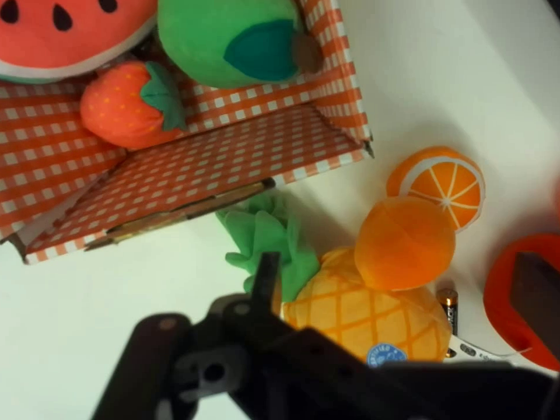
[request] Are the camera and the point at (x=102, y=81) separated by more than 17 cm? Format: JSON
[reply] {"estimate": true}
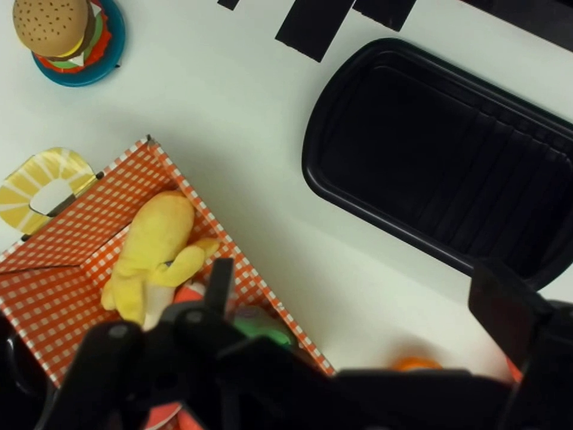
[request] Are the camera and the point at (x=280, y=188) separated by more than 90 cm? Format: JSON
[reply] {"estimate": false}
